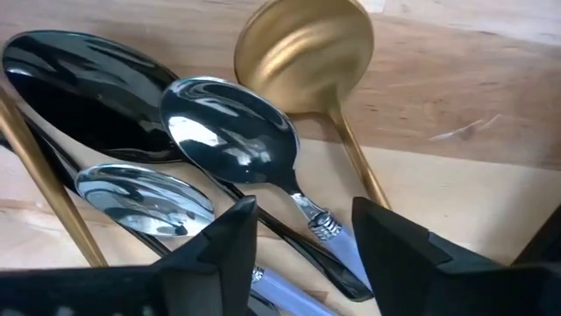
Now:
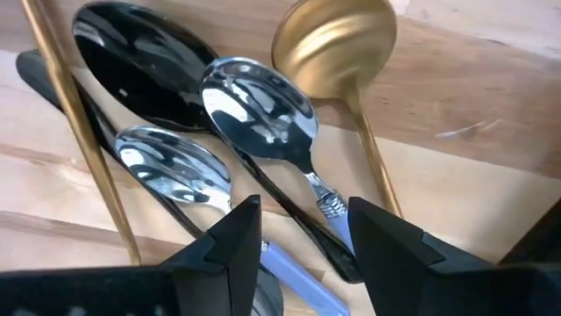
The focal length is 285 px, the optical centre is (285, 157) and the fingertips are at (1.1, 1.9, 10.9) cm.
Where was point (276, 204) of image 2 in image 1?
[265, 228]
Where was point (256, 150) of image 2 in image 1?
[235, 175]
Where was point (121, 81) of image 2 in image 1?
[70, 117]
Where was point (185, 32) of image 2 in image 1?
[136, 56]
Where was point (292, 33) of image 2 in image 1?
[255, 45]
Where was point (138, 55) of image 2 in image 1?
[82, 85]
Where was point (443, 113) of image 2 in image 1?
[436, 115]
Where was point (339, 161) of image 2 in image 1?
[327, 177]
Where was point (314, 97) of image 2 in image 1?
[291, 112]
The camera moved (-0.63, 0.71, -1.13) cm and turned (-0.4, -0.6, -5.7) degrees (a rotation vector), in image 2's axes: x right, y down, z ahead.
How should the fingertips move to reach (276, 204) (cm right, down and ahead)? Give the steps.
Same point in image 1: (265, 228)
Lens distortion: small
With the camera's turn undone = (265, 228) rotated by (0.4, 0.6, 5.7) degrees = (261, 224)
Disparity in y = 224 - 204 = 20 px
Pixels from centre = 224 - 157 = 67 px
Depth = (focal length × move down - pixels from centre × move ahead) / disparity = (285 × 0.71 - 67 × (-1.13)) / 20 = (202.35 - (-75.71)) / 20 = 278.06 / 20 = 13.9 cm
Right of the camera = (x - centre x) × depth / focal length = (276 - 285) × 13.9 / 285 = -0.4 cm
Down from the camera = (y - centre y) × depth / focal length = (204 - 157) × 13.9 / 285 = 2.3 cm
Offset = (right, down, depth) - fingertips = (-0.4, 2.3, 13.9) - (1.1, 1.9, 10.9) = (-1.5, 0.4, 3.0) cm
Would closing now pinch that exact spot? no
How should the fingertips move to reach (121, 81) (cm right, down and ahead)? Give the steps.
Same point in image 1: (70, 117)
Lens distortion: small
With the camera's turn undone = (70, 117) rotated by (0.4, 0.6, 5.7) degrees = (79, 94)
Disparity in x = 79 - 121 = -42 px
Pixels from centre = 79 - 285 = -206 px
Depth = (focal length × move right - pixels from centre × move ahead) / disparity = (285 × (-0.63) - (-206) × (-1.13)) / (-42) = (-179.55 - 232.78) / (-42) = -412.33 / (-42) = 9.8 cm
Right of the camera = (x - centre x) × depth / focal length = (121 - 285) × 9.8 / 285 = -5.6 cm
Down from the camera = (y - centre y) × depth / focal length = (81 - 157) × 9.8 / 285 = -2.6 cm
Offset = (right, down, depth) - fingertips = (-5.6, -2.6, 9.8) - (1.1, 1.9, 10.9) = (-6.7, -4.5, -1.1) cm
Would closing now pinch that exact spot? no
